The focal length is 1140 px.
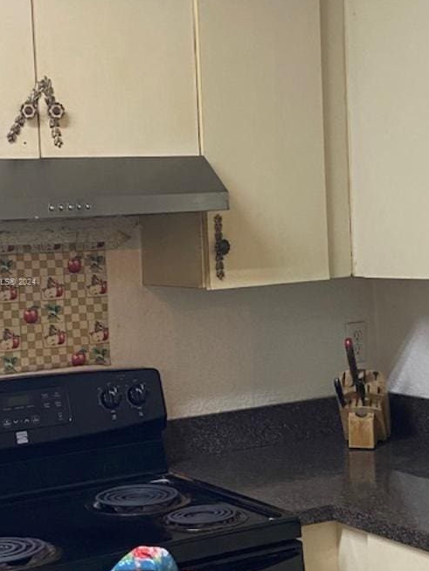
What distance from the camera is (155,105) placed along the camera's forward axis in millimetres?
2460

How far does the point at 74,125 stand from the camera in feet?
7.76

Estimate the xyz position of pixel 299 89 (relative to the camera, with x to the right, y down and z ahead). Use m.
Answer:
(0.20, -0.45, 2.65)

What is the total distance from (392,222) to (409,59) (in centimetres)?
37

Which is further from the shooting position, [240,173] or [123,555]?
[240,173]

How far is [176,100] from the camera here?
249 cm

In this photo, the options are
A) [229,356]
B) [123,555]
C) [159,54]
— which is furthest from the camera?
[229,356]

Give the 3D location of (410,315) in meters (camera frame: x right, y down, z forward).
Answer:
(0.52, 0.08, 3.04)

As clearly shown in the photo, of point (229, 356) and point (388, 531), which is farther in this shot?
point (229, 356)

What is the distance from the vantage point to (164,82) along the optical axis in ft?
8.10

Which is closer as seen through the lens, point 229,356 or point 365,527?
point 365,527

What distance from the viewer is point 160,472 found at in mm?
2683

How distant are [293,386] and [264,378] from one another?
0.10 metres

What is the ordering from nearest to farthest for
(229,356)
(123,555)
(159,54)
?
1. (123,555)
2. (159,54)
3. (229,356)

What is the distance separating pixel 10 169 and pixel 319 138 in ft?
2.56

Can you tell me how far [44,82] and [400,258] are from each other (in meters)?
0.90

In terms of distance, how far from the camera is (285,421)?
298 cm

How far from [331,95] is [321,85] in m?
0.06

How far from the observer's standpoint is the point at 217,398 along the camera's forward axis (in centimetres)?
290

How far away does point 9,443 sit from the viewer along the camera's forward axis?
8.21 ft

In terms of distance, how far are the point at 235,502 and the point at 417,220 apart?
750 mm

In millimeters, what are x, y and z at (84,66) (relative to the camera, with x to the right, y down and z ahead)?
(-271, -455, 2373)

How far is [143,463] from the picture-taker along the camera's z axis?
267cm
